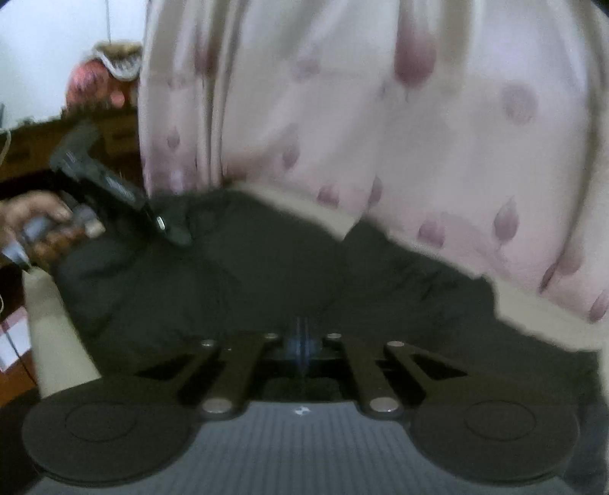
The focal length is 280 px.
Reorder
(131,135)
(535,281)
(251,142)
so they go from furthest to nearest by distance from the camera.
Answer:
(131,135)
(251,142)
(535,281)

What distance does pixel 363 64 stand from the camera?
1.589 feet

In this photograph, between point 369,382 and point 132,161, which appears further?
point 132,161

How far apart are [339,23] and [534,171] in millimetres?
503

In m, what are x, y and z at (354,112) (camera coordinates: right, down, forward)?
(0.118, -0.289, 0.539)

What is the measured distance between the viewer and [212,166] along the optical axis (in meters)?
0.74

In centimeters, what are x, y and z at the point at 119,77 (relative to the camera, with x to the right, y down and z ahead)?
(-65.2, -62.8, 73.3)

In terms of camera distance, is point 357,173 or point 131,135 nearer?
point 357,173

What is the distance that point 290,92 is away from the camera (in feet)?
1.95

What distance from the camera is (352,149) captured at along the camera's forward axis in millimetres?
571

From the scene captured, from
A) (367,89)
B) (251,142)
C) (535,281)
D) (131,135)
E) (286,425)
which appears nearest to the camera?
(286,425)

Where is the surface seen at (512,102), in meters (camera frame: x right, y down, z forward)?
(0.374, -0.257, 0.335)

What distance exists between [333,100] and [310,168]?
6.81 inches

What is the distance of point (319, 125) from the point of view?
59.9 centimetres

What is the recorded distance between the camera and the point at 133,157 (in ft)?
2.88

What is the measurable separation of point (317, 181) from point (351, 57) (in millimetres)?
302

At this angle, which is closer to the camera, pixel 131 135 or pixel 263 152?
pixel 263 152

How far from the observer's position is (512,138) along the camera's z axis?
36.1 centimetres

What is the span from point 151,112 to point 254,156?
1.625 ft

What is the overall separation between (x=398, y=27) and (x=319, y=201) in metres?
0.43

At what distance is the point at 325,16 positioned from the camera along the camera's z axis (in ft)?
1.56

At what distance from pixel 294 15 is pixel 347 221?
50.8 centimetres

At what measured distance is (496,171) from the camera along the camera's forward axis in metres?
0.40
